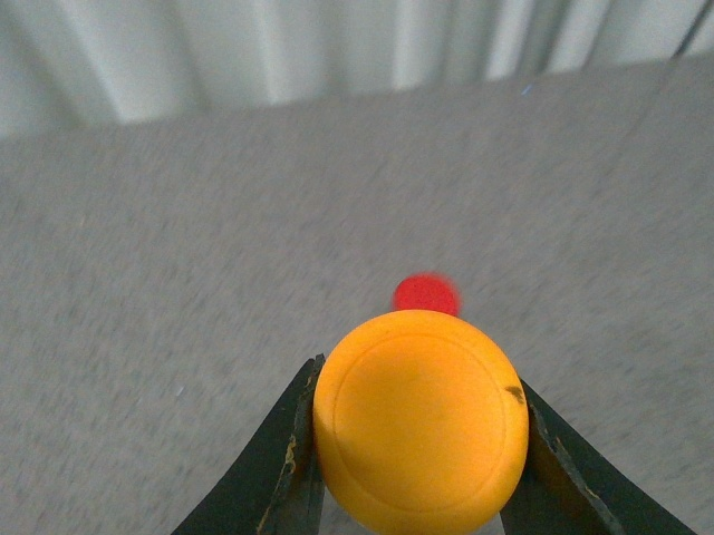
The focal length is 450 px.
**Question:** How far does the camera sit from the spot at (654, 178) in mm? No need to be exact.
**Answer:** 411 mm

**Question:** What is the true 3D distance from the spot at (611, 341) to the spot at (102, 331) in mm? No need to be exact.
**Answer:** 368 mm

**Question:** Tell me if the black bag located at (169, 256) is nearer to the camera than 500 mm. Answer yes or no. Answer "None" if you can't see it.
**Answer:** None

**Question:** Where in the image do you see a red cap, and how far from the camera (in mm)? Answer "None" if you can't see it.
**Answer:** (424, 294), 248 mm

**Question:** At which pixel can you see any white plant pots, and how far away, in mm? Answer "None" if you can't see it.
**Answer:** None

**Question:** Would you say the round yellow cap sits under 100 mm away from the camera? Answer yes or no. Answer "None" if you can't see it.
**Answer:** yes

